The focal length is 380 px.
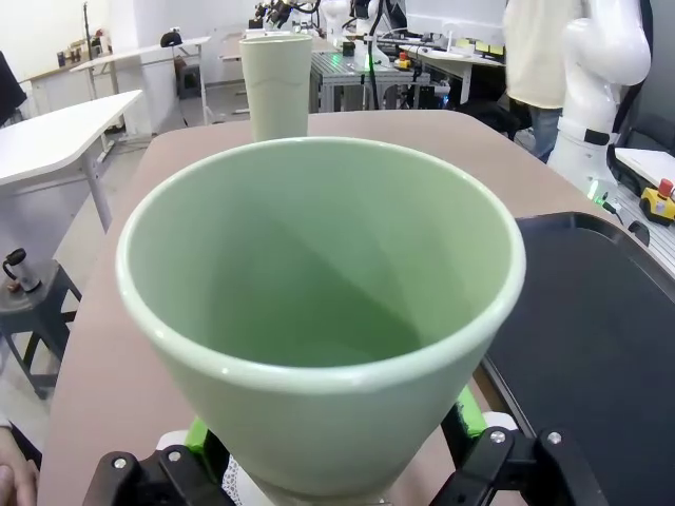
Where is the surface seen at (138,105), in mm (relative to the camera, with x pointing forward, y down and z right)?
(2976, -1373, -1781)

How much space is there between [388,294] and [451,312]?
27mm

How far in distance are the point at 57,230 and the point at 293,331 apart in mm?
2579

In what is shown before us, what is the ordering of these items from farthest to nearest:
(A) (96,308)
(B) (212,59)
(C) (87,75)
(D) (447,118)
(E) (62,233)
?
(B) (212,59)
(C) (87,75)
(E) (62,233)
(D) (447,118)
(A) (96,308)

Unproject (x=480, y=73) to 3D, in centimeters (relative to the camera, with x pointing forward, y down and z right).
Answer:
(201.8, -111.1, 87.8)

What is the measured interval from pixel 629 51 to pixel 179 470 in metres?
0.717

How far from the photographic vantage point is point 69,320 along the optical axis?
4.187 ft

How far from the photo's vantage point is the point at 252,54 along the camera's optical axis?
371mm

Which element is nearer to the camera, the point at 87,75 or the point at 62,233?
the point at 62,233

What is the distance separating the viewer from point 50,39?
9.044 feet

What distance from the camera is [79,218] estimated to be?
6.993ft

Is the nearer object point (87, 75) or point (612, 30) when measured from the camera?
point (612, 30)

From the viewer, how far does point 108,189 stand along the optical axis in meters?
2.395

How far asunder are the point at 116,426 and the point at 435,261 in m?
0.208

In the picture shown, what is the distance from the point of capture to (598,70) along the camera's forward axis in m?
0.489

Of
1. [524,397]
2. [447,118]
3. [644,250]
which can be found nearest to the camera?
[524,397]

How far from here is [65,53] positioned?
2888 millimetres

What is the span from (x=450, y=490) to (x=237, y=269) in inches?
3.41

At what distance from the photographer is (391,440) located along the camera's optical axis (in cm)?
7.1

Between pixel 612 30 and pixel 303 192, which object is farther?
pixel 612 30

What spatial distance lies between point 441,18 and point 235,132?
1.889 meters

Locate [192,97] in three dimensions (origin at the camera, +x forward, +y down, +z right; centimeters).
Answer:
(394.6, -183.9, -164.2)

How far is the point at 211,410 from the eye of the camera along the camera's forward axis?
6.8cm
